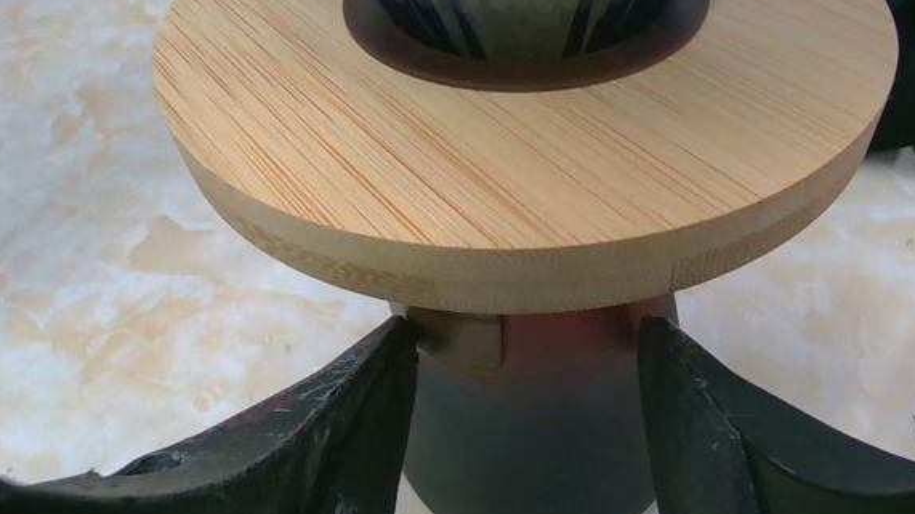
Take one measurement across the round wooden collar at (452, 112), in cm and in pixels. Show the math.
Real size ≈ 9.8 cm
Edges: (167, 121), (884, 100)
Size in the image = √((884 − 167)² + (121 − 100)²) = 717 px
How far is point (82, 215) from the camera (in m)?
0.288
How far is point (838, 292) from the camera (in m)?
0.255
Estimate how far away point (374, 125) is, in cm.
9.2
